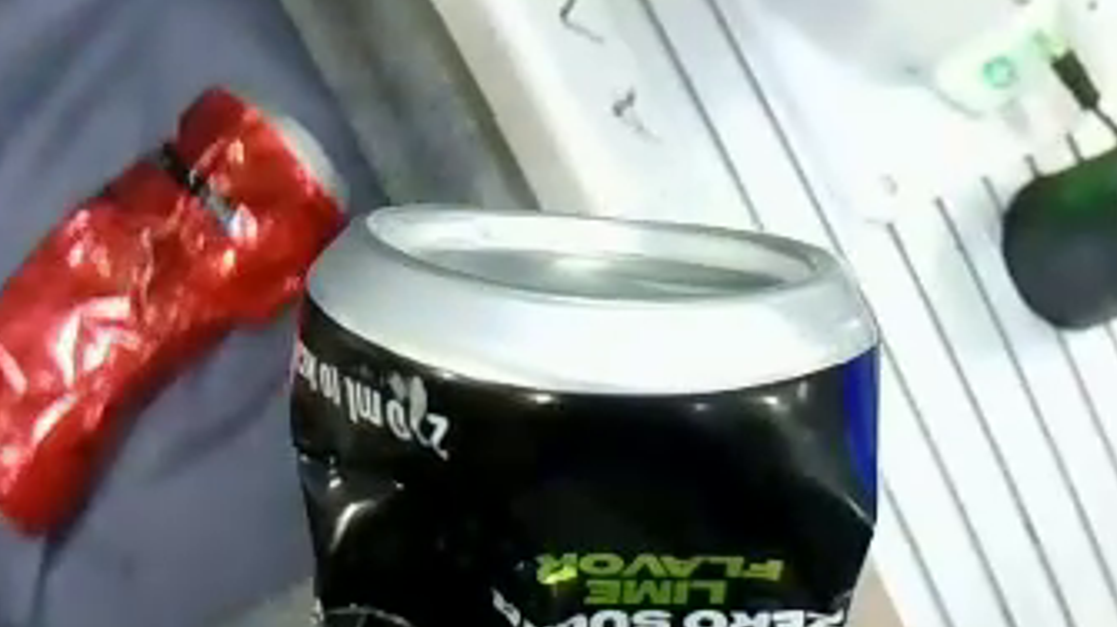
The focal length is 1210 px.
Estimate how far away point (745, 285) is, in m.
0.105
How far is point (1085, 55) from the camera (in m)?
0.559
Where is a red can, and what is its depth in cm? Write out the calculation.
Pixel: (121, 301)
Opposite edges: (50, 233), (183, 370)
Apparent span = √((183 − 50)² + (370 − 233)²) = 191 px
True span ≈ 5.0 cm
Depth = focal length × true span / apparent span = 1210 × 5.0 / 191 = 31.7 cm
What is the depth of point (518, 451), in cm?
9.7
